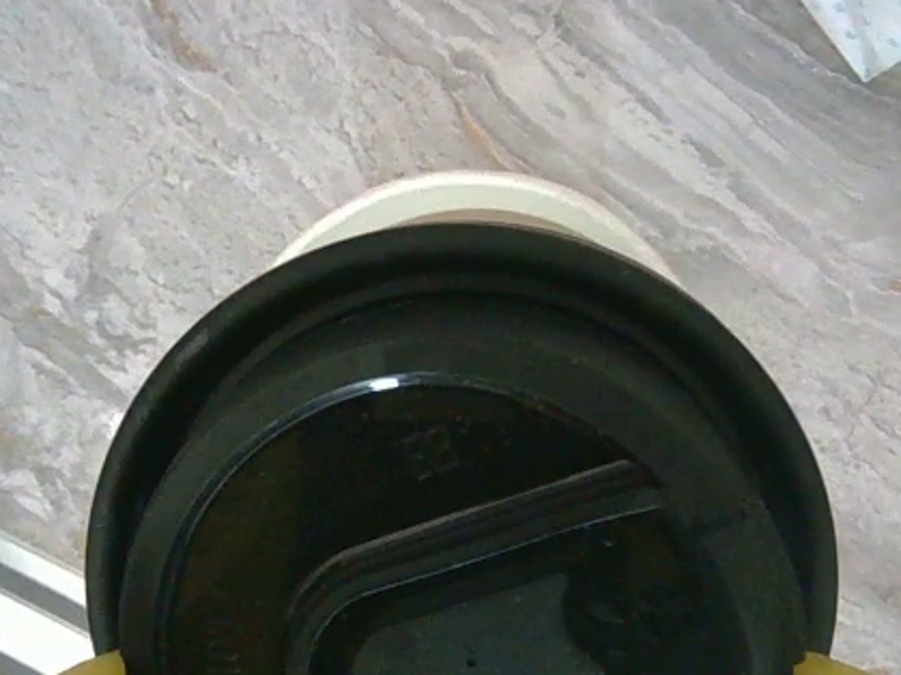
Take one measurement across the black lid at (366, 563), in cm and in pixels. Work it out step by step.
True size ≈ 8.3 cm
Endpoints: (91, 563), (831, 563)
Apparent size = 831 - 91 = 740 px
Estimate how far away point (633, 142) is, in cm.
24.1
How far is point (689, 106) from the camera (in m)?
0.238
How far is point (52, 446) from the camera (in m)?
0.274
